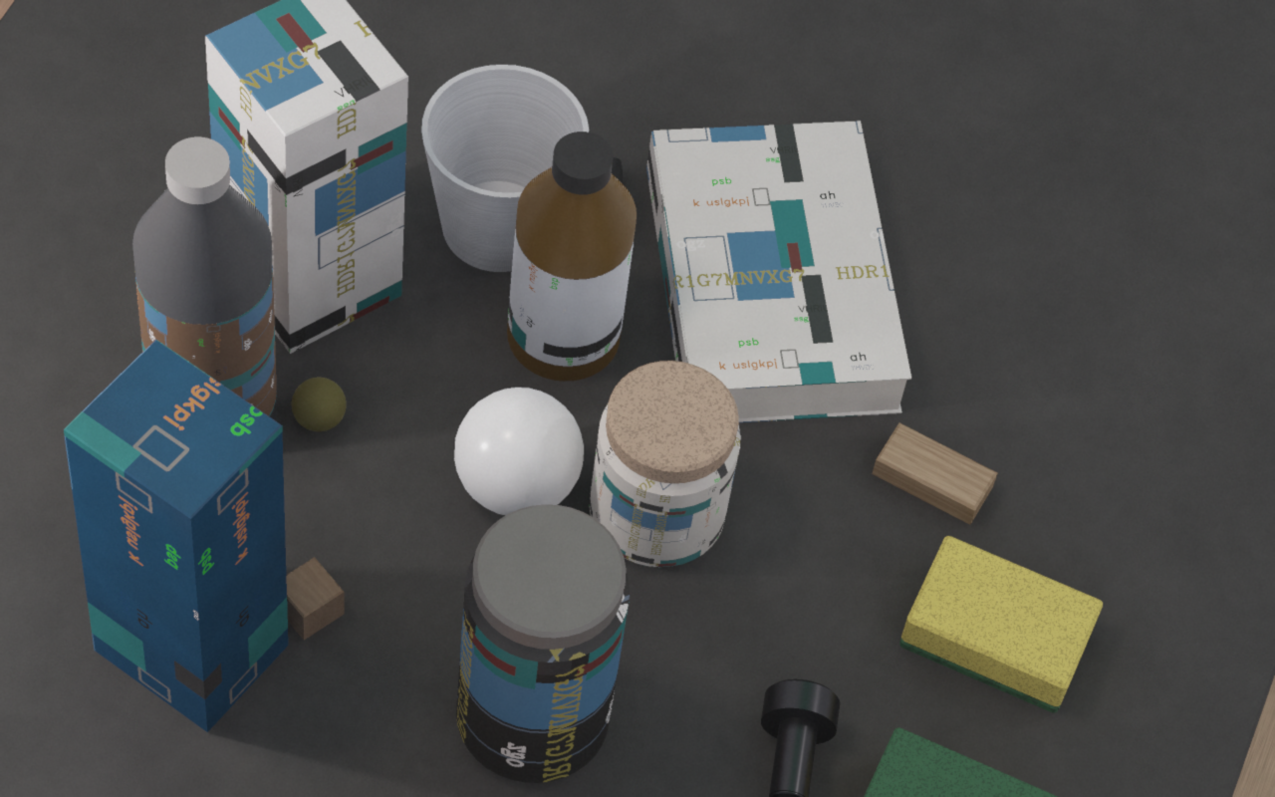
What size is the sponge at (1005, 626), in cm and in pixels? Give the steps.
True size ≈ 8.7 cm
Endpoints: (920, 589), (1079, 658)
Size in pixels = √((1079 - 920)² + (658 - 589)²) = 173 px
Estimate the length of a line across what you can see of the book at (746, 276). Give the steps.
True size ≈ 12.3 cm
Endpoints: (664, 289), (887, 255)
Size in pixels = √((887 - 664)² + (289 - 255)²) = 226 px
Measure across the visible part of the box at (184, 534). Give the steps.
True size ≈ 9.8 cm
Endpoints: (81, 549), (284, 521)
Size in pixels = √((284 - 81)² + (549 - 521)²) = 205 px
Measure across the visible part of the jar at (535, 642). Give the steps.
True size ≈ 7.5 cm
Endpoints: (462, 637), (621, 649)
Size in pixels = √((621 - 462)² + (649 - 637)²) = 159 px
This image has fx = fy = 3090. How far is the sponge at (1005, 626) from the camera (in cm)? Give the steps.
Distance = focal length · true size / size in pixels = 3090 · 8.7 / 173 = 155.4 cm
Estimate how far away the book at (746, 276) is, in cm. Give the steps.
Distance = focal length · true size / size in pixels = 3090 · 12.3 / 226 = 168.2 cm
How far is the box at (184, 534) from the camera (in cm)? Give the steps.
Distance = focal length · true size / size in pixels = 3090 · 9.8 / 205 = 147.7 cm
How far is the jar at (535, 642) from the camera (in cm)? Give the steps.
Distance = focal length · true size / size in pixels = 3090 · 7.5 / 159 = 145.8 cm
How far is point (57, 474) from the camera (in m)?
1.605
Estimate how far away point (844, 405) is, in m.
1.659
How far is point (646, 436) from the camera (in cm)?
153.1
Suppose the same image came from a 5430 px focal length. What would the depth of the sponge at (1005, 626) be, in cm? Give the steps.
Distance = focal length · true size / size in pixels = 5430 · 8.7 / 173 = 273.1 cm
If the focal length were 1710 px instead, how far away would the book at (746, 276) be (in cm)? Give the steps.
Distance = focal length · true size / size in pixels = 1710 · 12.3 / 226 = 93.1 cm
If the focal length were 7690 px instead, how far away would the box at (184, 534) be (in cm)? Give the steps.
Distance = focal length · true size / size in pixels = 7690 · 9.8 / 205 = 367.6 cm
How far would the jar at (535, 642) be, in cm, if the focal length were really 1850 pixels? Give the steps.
Distance = focal length · true size / size in pixels = 1850 · 7.5 / 159 = 87.3 cm
